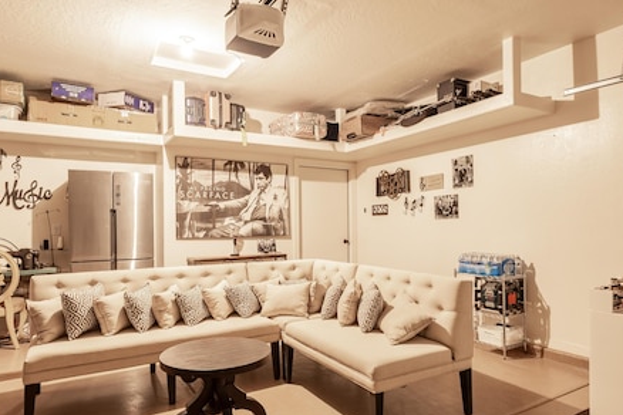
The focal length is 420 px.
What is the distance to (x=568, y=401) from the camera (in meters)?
2.79

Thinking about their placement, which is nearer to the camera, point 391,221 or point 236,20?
point 236,20

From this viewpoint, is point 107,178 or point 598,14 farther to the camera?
point 107,178

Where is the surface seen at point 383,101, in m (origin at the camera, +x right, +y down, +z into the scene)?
(0.95, -1.37, 5.45)

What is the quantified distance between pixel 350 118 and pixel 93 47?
9.81 feet

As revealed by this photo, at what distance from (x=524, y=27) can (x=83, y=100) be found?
4.54 metres

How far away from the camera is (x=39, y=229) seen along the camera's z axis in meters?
4.99

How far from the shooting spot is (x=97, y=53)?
4.04 m

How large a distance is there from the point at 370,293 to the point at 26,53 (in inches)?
151

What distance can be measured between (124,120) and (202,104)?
94 centimetres

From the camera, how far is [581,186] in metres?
3.57

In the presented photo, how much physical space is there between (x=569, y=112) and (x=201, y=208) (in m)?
4.26

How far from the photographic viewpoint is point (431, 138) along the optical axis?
4.83m

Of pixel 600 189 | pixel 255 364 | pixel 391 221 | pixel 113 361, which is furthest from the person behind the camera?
pixel 391 221

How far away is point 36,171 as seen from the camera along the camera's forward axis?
16.4 feet

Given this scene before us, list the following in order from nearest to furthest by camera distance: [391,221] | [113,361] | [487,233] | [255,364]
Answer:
[255,364] < [113,361] < [487,233] < [391,221]

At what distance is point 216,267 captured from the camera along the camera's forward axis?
380 centimetres

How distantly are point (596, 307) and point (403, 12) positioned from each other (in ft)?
7.99

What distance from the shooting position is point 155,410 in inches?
112

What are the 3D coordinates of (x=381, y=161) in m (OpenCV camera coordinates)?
(1.01, -0.65, 5.89)

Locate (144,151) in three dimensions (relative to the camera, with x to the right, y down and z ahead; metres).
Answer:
(-2.16, -0.72, 5.53)

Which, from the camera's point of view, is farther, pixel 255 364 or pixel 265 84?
pixel 265 84

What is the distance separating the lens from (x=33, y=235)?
16.3ft
